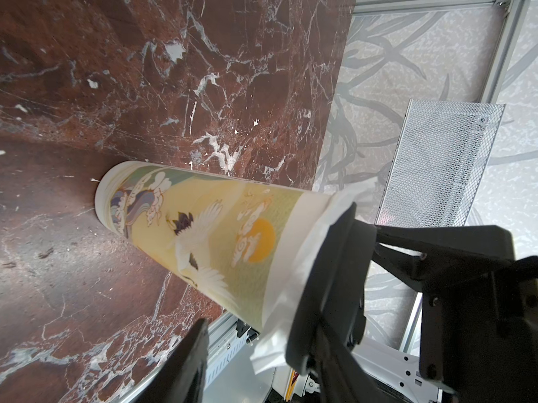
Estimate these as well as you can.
**Move the jaws to point at the milk tea cup at column 213, row 227: how far each way (centimeters)? Format: JSON Use signs: + is right and down.**
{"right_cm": -2.3, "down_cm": -2.9}

**Using the camera on my hand, how far up or down is the leak-proof paper at column 289, row 300 from where I point (centimeters)? Format: JSON Positive means down.**
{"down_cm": -1.9}

**In the direction the fingers point, how far is the milk tea cup at column 213, row 227 ahead of the jaws (centimeters)? Format: JSON**
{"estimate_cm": 2.8}

